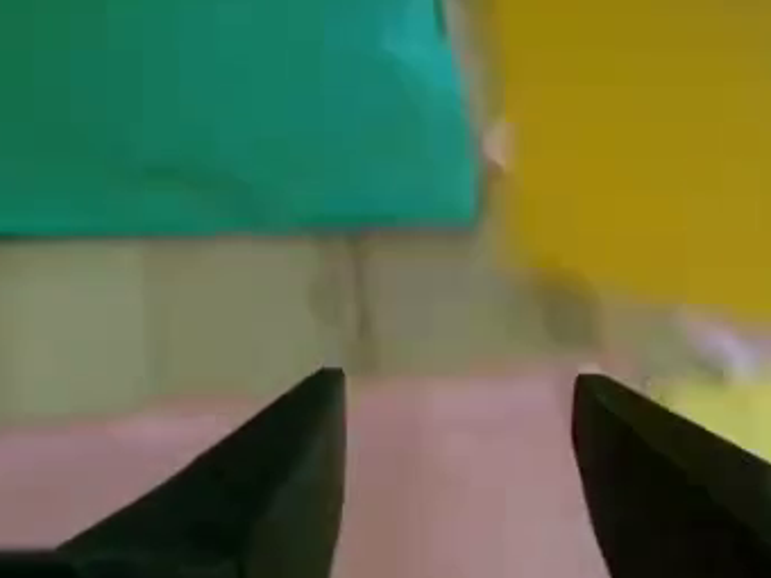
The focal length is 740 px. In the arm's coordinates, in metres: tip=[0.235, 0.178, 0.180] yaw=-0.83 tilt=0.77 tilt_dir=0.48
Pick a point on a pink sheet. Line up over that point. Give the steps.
Pink sheet: pixel (443, 527)
Spot straight below the gripper: (303, 505)
Gap right in the picture ≈ 0.058 m
Gap up in the picture ≈ -0.007 m
Picture right, in the arm's axes = (cos(yaw), sin(yaw)) = (cos(-0.83), sin(-0.83)) = (0.675, -0.738)
Picture up, in the arm's axes = (-sin(yaw), cos(yaw)) = (0.738, 0.675)
Move = gap right × picture right + gap up × picture up = 0.058 × (0.675, -0.738) + (-0.007) × (0.738, 0.675) = (0.034, -0.048) m
Goal = tip + move = (0.235, 0.178) + (0.034, -0.048) = (0.269, 0.130) m
Length of the move = √(0.034² + (-0.048)²) = 0.059 m
Lined up to begin with (within 0.02 m)? 0.059 ≥ 0.02, so no
